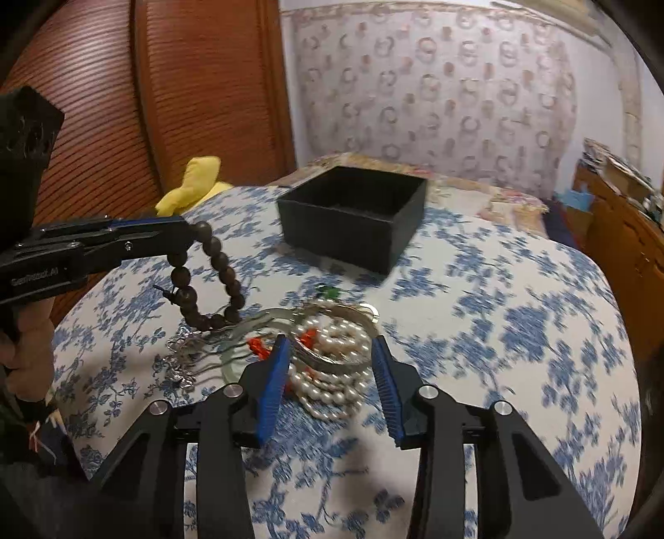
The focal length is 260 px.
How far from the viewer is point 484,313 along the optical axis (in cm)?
18.8

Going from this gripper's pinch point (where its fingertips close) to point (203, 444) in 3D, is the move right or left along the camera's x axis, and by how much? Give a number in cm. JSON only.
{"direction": "left", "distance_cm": 3.5}

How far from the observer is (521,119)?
1.200m

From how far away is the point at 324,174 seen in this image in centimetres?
30.6

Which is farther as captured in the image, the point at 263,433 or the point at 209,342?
the point at 209,342

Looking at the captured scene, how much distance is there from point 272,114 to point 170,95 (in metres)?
0.628

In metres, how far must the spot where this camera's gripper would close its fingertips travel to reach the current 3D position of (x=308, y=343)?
0.032

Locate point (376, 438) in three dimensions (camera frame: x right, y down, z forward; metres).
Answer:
(0.027, 0.093, 0.128)

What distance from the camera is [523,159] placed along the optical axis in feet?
4.551

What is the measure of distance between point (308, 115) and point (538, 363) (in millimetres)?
2402

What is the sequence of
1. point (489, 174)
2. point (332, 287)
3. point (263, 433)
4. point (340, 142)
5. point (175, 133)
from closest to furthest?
point (263, 433) < point (332, 287) < point (175, 133) < point (489, 174) < point (340, 142)

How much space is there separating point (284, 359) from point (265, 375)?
0.018m

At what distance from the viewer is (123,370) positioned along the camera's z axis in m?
0.167

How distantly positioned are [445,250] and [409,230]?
1.88 inches

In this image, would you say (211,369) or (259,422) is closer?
(259,422)

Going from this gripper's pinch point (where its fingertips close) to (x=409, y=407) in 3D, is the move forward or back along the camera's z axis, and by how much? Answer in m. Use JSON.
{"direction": "back", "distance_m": 0.058}

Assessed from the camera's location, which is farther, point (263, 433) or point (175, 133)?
point (175, 133)

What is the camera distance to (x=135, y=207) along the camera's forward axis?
68.5 cm

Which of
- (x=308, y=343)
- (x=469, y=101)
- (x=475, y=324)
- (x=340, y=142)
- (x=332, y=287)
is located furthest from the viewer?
(x=340, y=142)

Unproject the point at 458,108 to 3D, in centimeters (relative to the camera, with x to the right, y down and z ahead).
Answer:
(94.9, -127.8, 141.0)

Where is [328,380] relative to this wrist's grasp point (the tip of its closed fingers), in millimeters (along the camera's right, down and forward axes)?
(-3, 27, 22)

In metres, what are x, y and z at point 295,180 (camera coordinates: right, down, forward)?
(-0.169, -0.469, 1.147)

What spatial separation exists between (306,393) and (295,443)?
33 mm

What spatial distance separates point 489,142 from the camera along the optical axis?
1458 millimetres

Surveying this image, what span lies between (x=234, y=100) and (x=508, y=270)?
1.206m

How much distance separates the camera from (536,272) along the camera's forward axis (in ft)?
0.709

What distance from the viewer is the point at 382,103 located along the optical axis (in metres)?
1.648
